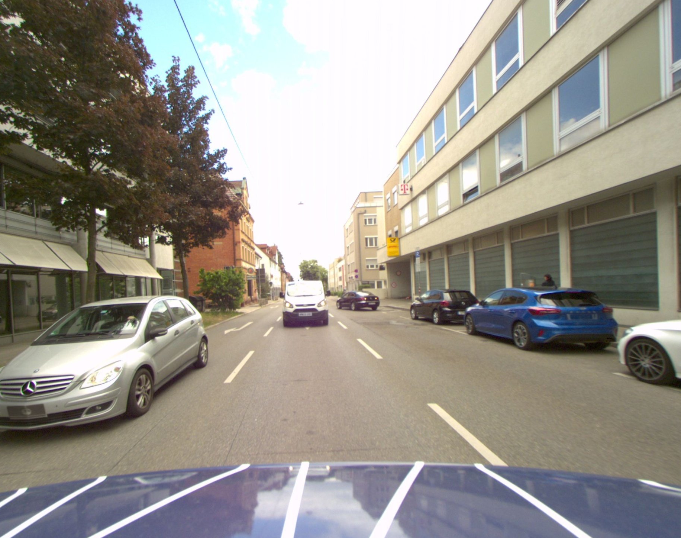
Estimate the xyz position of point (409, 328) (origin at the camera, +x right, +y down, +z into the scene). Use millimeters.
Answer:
(2625, 2387, 13507)

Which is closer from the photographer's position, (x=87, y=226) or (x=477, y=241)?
(x=87, y=226)

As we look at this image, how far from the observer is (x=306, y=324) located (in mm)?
13930

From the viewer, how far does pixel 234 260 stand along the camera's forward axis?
3569 centimetres

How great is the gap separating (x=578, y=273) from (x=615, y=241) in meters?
1.75

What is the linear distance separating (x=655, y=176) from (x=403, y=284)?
3001 cm

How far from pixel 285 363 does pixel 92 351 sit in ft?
13.4

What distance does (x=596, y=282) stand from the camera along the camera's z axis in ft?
39.6

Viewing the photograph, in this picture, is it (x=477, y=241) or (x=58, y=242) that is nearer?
(x=58, y=242)

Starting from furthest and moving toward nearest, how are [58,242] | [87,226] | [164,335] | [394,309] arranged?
[394,309] > [58,242] > [87,226] > [164,335]

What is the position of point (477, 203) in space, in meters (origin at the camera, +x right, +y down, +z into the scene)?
(6.41, -3.08, 17.36)

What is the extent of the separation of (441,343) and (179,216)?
12516mm

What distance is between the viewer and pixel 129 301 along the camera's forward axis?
19047 mm

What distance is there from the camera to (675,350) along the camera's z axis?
4.94 m

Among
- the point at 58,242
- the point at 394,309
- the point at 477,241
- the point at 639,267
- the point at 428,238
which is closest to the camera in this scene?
the point at 639,267

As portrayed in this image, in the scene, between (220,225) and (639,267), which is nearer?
(639,267)

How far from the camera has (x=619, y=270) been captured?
36.4 feet

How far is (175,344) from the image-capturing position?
549 centimetres

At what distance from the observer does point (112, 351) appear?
411 cm

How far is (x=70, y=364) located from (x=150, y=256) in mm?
20599

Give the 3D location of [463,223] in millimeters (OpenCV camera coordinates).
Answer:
(6310, -2318, 18803)

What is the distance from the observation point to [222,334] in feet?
44.6

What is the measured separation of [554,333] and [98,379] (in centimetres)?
817
